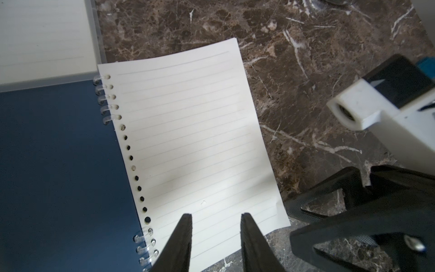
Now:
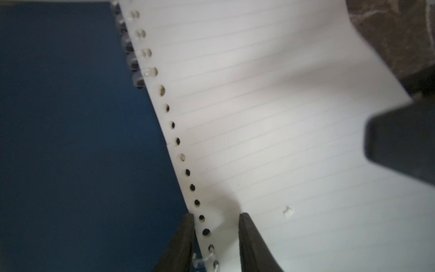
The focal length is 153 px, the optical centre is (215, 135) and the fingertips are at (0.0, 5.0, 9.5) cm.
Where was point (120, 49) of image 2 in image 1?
[97, 103]
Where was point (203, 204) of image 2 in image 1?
[146, 199]
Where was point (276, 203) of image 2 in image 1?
[196, 198]
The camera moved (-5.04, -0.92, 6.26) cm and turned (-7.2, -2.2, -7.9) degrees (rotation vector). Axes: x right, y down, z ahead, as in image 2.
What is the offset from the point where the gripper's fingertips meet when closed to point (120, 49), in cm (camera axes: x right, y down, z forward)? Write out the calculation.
In image 1: (97, 103)
Lens distortion: small, but non-square pixels can throw off triangulation
Depth by eye ≈ 8.8 cm
Right of the camera ≈ -5.5 cm
Down from the camera ≈ -4.6 cm
From the fingertips = (right, down, depth) - fingertips = (-5.5, -4.6, 8.8) - (0.0, 5.0, 9.5) = (-5.5, -9.6, -0.7) cm
Between the fingers? no
